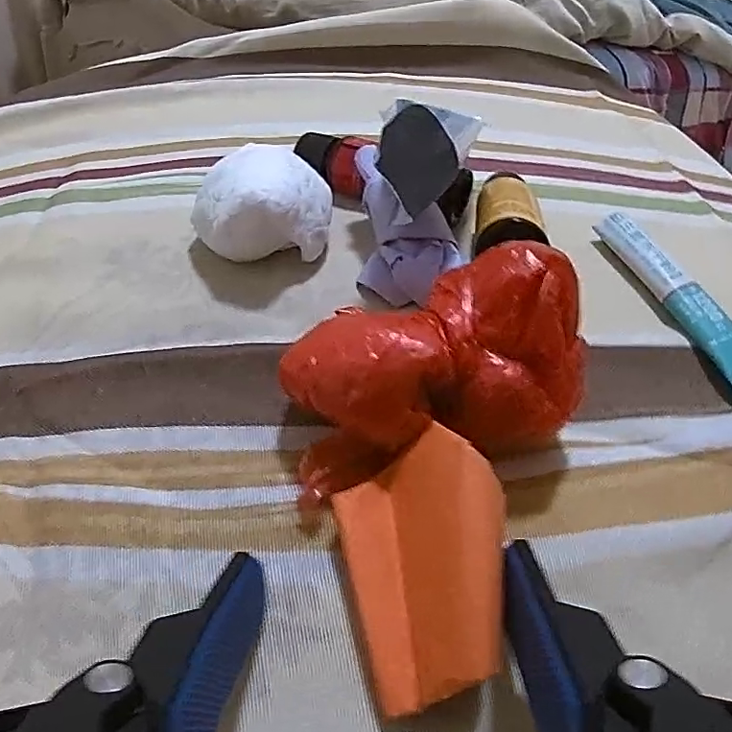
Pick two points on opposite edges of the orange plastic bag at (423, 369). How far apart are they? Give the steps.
Physical span ≈ 6.7 cm
Opposite edges: (297, 403), (577, 328)
Span in the image = √((577 − 297)² + (403 − 328)²) = 290 px
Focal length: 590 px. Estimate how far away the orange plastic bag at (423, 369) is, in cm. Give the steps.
Depth = focal length × physical span / span in the image = 590 × 6.7 / 290 = 13.6 cm
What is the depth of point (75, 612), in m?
0.113
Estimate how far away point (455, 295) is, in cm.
13.4
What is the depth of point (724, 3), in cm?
104.2
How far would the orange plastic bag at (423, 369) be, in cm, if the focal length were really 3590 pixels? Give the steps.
Depth = focal length × physical span / span in the image = 3590 × 6.7 / 290 = 82.9 cm
